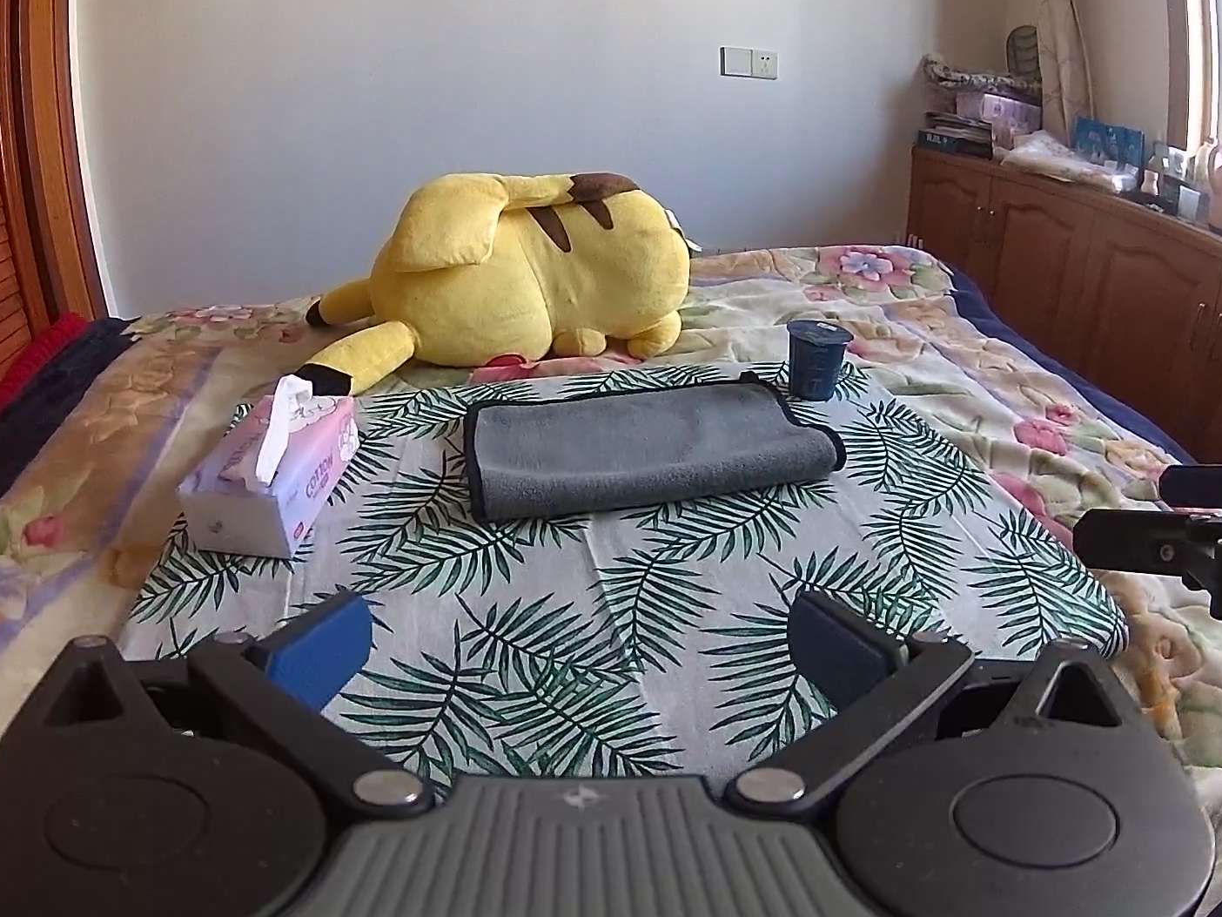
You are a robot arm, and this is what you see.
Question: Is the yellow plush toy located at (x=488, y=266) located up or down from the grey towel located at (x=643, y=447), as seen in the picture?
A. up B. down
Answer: A

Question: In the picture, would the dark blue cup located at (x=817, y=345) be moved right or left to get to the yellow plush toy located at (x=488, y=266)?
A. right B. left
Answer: B

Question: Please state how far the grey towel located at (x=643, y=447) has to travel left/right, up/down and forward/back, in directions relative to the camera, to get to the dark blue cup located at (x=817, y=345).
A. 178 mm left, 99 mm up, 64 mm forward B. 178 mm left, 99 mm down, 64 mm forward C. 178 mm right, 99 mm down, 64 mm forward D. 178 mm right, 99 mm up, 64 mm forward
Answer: D

